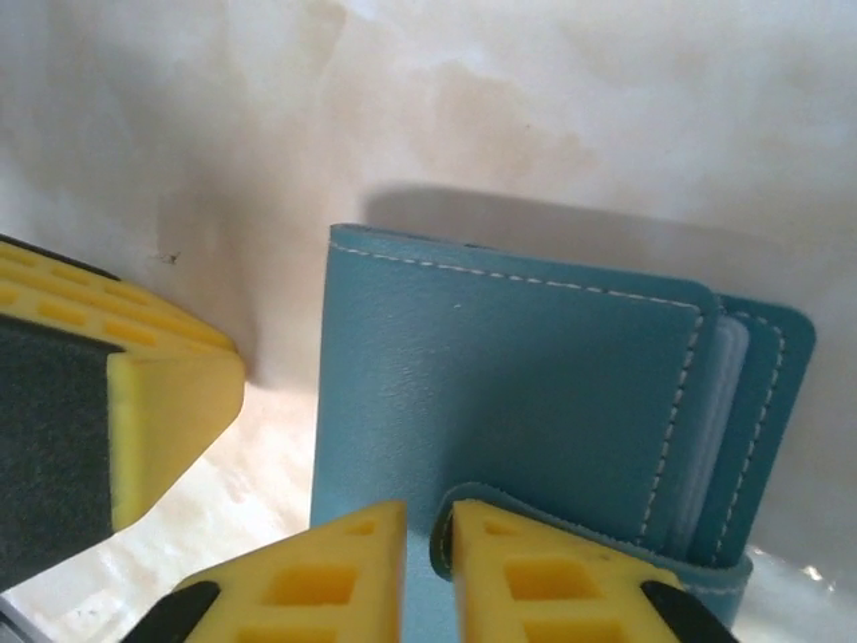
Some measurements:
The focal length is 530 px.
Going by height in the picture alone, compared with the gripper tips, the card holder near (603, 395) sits higher.
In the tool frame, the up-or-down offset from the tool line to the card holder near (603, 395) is 1 in up.
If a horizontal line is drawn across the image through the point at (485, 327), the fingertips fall below it.
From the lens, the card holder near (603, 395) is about 3 in away.
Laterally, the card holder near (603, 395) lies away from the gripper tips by 1 in to the right.
